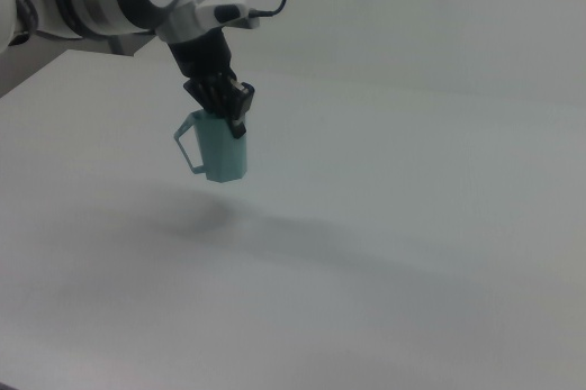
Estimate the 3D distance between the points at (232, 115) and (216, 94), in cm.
4.2
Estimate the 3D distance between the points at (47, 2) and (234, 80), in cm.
25.8
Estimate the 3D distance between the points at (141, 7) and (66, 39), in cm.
13.0
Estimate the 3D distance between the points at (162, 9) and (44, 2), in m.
0.14
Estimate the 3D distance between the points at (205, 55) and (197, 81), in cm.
6.6
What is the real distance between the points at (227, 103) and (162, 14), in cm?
21.1
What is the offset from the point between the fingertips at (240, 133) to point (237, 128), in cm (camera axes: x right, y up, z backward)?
-0.1, 0.7, 1.9
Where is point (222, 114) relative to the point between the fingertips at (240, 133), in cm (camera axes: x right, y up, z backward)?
-2.2, 2.8, 2.8
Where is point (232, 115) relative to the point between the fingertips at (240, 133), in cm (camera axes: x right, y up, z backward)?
-0.6, 2.6, 3.9
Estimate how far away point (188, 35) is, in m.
0.88
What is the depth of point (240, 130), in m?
1.00
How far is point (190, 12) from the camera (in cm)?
86.7
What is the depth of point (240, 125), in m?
1.00
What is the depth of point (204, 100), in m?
1.00
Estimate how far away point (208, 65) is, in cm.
91.5
